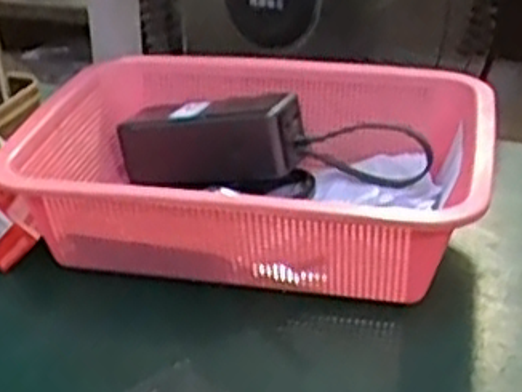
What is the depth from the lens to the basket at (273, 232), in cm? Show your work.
Edge pixels: (1, 148), (492, 198)
True size across the line of sight ≈ 34.1 cm
Size in pixels = √((492 − 1)² + (198 − 148)²) = 494 px
Focal length ≈ 910 px
Depth = focal length × true size / size in pixels = 910 × 34.1 / 494 = 62.8 cm
